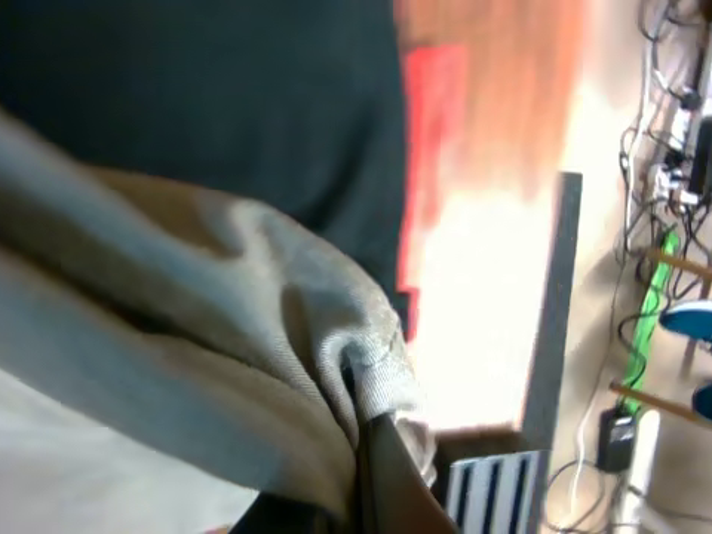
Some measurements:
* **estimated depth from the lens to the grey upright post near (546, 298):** 12.5 in.
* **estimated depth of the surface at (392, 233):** 9.9 in.
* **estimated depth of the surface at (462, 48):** 9.7 in.
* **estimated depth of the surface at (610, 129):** 46.5 in.
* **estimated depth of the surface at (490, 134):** 10.3 in.
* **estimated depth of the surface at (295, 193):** 9.0 in.
